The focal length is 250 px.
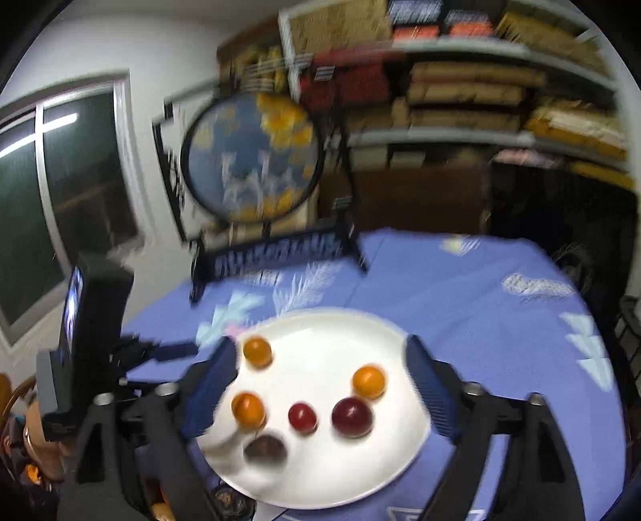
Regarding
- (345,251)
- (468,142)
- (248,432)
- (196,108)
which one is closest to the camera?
(248,432)

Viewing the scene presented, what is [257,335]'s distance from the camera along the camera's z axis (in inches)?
12.49

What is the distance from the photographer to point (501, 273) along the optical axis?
14.74 inches

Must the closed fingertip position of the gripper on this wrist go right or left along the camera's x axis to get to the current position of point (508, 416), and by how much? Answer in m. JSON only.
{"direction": "right", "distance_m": 0.063}

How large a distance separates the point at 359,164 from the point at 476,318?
105.1 cm

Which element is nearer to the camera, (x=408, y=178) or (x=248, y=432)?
(x=248, y=432)

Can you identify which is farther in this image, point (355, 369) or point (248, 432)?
point (355, 369)

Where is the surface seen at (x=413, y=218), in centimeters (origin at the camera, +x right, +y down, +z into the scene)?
(43.2, -25.7, 109.5)

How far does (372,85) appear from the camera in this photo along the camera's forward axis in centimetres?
82.5

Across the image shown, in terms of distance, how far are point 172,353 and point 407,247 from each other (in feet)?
1.67

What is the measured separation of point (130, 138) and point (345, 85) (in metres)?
1.17

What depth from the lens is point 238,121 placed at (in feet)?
1.32

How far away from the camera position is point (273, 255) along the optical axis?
21.22 inches

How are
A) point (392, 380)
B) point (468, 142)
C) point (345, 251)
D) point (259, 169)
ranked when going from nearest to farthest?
point (392, 380)
point (259, 169)
point (345, 251)
point (468, 142)

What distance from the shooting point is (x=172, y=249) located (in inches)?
49.69

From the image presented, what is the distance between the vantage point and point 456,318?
31.6 cm

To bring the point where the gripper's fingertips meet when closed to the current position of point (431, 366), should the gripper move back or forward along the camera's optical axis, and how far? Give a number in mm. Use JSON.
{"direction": "back", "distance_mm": 43}

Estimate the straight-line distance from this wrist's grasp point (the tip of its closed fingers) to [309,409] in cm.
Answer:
12.1

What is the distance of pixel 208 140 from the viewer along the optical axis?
1.354ft

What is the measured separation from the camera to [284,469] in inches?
6.78

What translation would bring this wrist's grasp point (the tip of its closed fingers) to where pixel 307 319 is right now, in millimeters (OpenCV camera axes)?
(-22, 28, 206)

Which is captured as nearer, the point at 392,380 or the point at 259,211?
the point at 392,380

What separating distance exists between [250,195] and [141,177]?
107.9 cm

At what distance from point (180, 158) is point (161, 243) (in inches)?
39.38

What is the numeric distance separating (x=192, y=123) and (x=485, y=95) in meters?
1.09

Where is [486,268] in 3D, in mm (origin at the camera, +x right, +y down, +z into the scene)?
(321, -9, 406)

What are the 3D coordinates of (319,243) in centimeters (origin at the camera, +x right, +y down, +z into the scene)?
(-0.7, -6.4, 53.9)
